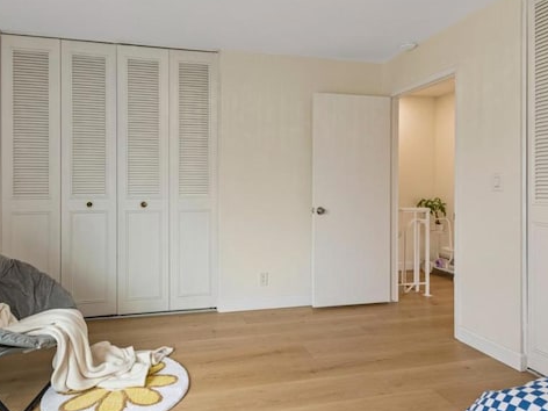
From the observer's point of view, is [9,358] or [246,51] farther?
[246,51]

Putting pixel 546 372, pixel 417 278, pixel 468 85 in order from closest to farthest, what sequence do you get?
1. pixel 546 372
2. pixel 468 85
3. pixel 417 278

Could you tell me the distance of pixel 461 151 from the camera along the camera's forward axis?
286 centimetres

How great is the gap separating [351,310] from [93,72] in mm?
3022

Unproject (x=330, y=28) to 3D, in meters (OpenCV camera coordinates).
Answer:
(0.42, -1.34, 2.93)

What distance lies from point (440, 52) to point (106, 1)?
2.43m

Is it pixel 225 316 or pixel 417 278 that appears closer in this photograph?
pixel 225 316

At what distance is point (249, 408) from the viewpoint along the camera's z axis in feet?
6.33

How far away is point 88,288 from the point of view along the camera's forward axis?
3.10 m

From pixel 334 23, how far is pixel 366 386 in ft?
7.94

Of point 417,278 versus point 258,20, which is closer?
point 258,20

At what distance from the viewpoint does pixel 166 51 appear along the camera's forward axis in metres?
3.21

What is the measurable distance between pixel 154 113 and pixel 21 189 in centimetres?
122

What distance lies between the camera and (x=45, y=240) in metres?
2.97

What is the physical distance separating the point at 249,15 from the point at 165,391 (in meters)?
2.43

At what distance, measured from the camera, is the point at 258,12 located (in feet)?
8.54

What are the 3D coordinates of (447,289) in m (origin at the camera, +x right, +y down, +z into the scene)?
(1.85, 0.90, 4.32)

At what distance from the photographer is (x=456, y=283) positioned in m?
2.94

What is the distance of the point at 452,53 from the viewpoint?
9.54 feet

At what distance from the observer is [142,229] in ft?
10.6

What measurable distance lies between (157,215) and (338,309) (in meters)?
1.83

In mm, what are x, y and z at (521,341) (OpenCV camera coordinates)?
(1488, 822, 2467)

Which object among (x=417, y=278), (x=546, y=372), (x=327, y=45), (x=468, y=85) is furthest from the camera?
(x=417, y=278)
